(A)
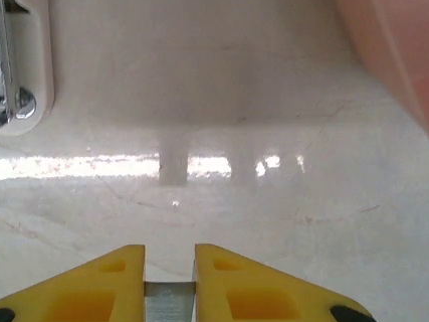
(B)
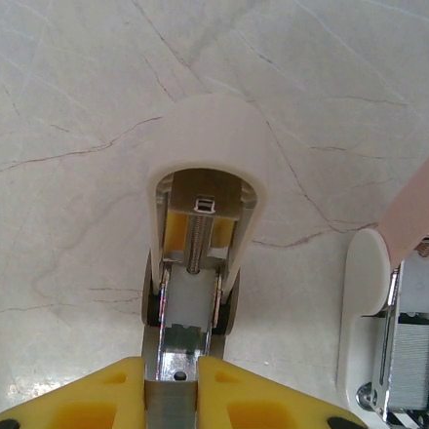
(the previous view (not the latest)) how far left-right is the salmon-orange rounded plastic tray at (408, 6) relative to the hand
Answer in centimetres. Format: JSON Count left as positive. {"left_cm": -7.0}
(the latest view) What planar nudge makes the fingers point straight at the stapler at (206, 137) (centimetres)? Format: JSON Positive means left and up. {"left_cm": -0.6, "up_cm": 5.9}
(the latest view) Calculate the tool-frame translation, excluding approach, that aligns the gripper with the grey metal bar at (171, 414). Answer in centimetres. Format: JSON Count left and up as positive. {"left_cm": 0.0, "up_cm": -0.5}
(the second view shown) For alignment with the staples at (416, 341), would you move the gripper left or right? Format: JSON {"answer": "right"}
